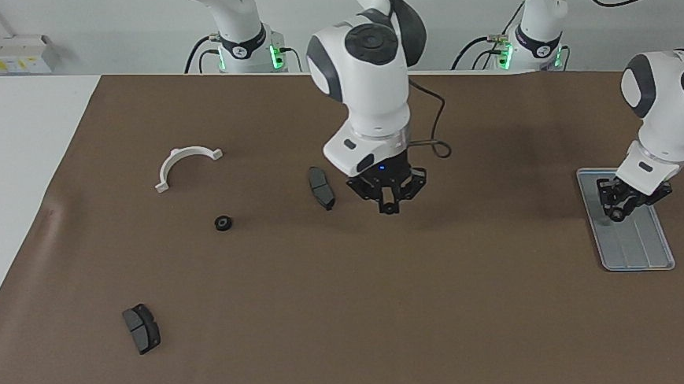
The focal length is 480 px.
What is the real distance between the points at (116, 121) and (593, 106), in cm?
114.0
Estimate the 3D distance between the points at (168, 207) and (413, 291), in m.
0.53
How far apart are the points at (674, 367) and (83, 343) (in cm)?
102.5
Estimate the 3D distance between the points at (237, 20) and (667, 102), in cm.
98.1
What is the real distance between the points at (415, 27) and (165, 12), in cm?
147.2
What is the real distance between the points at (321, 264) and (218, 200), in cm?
27.2
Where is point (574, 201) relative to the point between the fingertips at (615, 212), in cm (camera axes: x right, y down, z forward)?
-6.8, -1.9, 4.5
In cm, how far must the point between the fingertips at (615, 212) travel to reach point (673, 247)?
13.0
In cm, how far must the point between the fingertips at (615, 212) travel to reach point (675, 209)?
15.5
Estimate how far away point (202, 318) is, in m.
0.87
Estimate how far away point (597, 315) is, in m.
0.88
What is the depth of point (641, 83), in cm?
76.5
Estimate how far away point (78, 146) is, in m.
1.08
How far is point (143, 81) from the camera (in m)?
1.21
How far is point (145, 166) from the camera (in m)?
1.06
